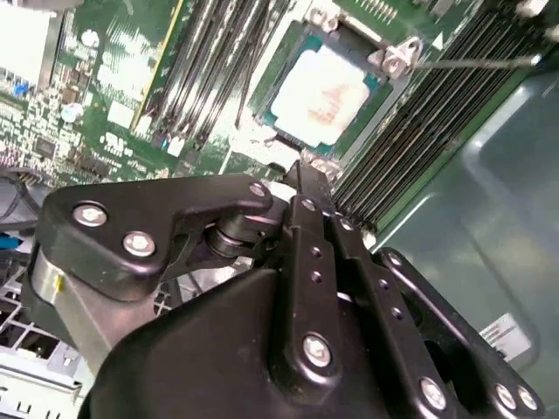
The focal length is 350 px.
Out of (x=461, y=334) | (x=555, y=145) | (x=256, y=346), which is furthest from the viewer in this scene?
(x=555, y=145)

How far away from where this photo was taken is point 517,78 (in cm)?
18.5

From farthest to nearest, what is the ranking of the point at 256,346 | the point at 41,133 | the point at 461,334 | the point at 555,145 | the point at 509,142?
the point at 41,133
the point at 509,142
the point at 555,145
the point at 461,334
the point at 256,346

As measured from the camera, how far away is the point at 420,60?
7.20 inches

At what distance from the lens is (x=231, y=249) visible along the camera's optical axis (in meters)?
0.110

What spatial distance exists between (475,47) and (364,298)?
160mm

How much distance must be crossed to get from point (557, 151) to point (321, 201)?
11.2cm

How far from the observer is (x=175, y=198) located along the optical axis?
0.296 ft

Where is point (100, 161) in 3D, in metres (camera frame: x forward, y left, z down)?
(0.220, 0.114, -0.029)

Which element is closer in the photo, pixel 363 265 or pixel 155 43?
pixel 363 265

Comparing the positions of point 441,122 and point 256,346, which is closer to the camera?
point 256,346

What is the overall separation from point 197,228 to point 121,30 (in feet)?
0.460

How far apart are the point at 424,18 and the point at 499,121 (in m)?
0.073

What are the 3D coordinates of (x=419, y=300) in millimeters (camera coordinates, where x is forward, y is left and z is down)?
(105, -43, 28)

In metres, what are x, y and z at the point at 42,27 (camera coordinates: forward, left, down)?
(0.172, 0.118, -0.091)

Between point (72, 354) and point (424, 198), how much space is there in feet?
0.814

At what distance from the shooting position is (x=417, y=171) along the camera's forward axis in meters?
0.215

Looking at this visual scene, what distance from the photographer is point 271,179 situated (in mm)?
226

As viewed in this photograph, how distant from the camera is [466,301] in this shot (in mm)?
160

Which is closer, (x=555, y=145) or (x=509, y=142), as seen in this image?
(x=555, y=145)

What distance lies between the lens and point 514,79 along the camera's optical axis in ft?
0.608

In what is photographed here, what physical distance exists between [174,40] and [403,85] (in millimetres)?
121

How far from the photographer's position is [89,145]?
215mm
